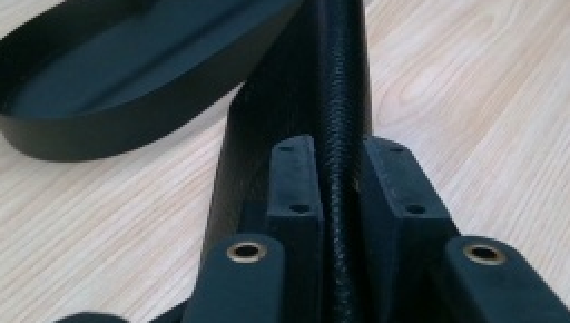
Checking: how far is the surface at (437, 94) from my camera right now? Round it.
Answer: ~0.26 meters
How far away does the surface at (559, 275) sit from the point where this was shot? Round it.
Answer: ~0.18 meters
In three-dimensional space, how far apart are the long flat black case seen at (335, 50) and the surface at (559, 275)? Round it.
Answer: ~0.12 meters
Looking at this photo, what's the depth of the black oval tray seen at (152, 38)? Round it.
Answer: ~0.35 meters
